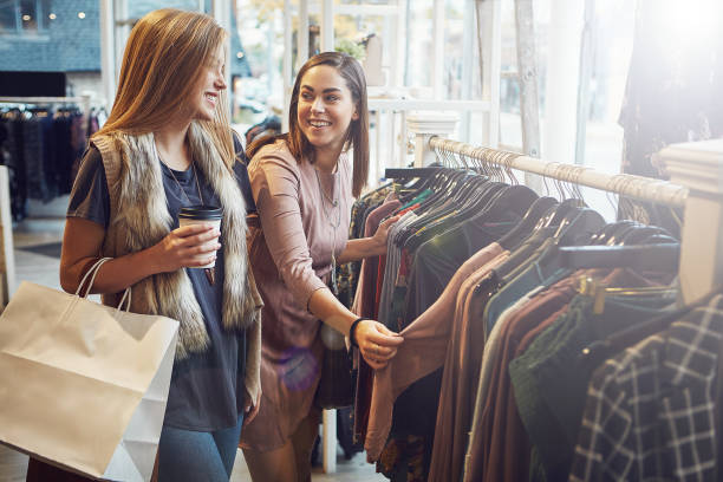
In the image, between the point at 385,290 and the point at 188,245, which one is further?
the point at 385,290

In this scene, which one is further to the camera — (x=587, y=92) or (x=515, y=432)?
(x=587, y=92)

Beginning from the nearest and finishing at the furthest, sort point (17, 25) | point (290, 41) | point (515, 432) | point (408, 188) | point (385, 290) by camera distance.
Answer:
point (515, 432) < point (385, 290) < point (408, 188) < point (290, 41) < point (17, 25)

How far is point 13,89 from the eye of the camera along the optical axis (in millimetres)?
8320

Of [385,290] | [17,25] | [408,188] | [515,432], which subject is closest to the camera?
[515,432]

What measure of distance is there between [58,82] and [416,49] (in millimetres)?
4218

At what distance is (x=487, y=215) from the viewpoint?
1.61 meters

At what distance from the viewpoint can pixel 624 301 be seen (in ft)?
3.43

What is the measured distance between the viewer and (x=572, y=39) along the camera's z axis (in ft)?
9.77

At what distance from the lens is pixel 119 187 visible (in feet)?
4.57

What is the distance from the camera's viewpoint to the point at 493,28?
2721 mm

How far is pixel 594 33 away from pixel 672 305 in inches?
111

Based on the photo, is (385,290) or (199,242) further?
(385,290)

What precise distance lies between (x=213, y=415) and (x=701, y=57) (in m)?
1.49

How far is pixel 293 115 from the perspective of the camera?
77.7 inches

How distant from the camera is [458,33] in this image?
5832 millimetres

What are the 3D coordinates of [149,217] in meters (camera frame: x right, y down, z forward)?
(-0.42, -0.05, 1.41)

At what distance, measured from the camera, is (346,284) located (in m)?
2.42

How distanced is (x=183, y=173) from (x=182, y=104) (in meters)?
0.16

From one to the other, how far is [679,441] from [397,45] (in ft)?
13.5

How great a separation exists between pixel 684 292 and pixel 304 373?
1198 millimetres

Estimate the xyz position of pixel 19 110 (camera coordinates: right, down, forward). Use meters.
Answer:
(-3.41, -1.30, 7.07)

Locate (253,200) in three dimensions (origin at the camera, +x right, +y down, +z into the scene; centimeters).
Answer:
(-27, -10, 176)
